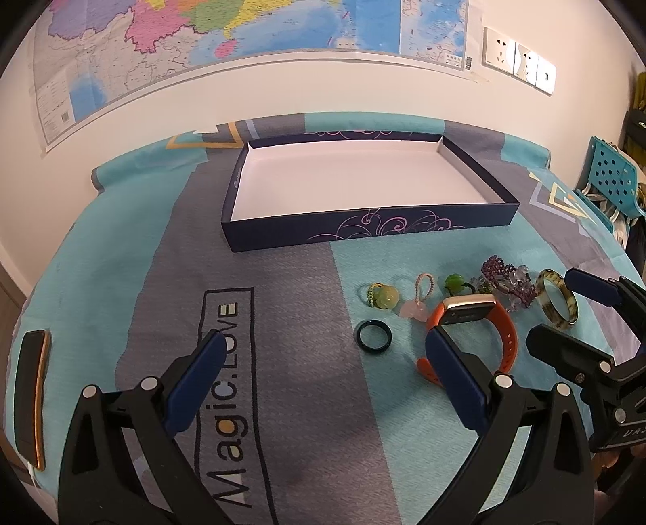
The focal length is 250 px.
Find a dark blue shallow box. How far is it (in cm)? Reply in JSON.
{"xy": [277, 166], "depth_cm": 29.5}
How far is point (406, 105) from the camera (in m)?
0.355
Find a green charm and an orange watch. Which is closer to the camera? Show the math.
Green charm: pixel (386, 296), depth ≈ 15.8 cm
Orange watch: pixel (460, 309), depth ≈ 13.6 cm
Depths: 13.6 < 15.8
Answer: orange watch
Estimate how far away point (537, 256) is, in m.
0.191
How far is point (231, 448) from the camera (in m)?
0.097
